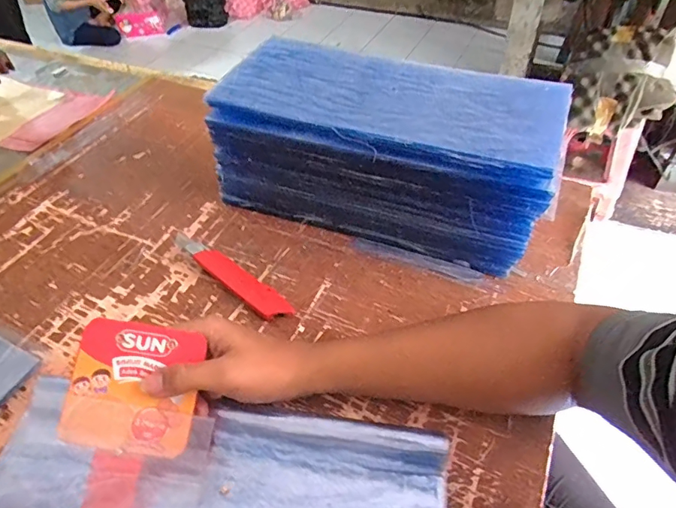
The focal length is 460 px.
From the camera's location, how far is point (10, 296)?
52.7cm

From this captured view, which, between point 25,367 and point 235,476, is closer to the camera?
point 235,476

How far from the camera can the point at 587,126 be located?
1.380 m

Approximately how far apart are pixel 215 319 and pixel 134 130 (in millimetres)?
490

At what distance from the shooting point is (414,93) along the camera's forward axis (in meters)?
0.512

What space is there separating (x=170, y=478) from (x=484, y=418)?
274 mm

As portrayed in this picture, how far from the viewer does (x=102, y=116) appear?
78.5cm

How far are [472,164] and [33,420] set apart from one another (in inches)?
18.24

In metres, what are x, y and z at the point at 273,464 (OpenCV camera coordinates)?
(-0.054, 0.177, 0.388)

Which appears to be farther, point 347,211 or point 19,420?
point 347,211

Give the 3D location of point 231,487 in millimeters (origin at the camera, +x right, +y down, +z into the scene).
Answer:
(-87, 190, 377)

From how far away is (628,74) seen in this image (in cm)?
136.1

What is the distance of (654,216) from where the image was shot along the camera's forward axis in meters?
1.819

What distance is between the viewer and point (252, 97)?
0.516 meters

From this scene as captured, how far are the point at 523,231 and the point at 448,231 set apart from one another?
0.077 m

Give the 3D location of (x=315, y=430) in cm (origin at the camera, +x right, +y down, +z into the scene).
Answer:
(-1.9, 15.0, 39.4)

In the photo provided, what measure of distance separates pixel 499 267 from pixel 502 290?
0.087 feet

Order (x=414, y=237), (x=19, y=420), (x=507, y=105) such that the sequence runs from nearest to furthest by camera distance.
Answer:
(x=19, y=420) → (x=507, y=105) → (x=414, y=237)

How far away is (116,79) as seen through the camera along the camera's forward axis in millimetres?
895

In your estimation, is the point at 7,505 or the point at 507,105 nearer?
the point at 7,505

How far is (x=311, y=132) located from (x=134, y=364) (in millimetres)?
280

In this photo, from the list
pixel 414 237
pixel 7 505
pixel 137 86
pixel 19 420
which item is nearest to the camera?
pixel 7 505

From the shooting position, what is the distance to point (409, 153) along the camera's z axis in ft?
1.497
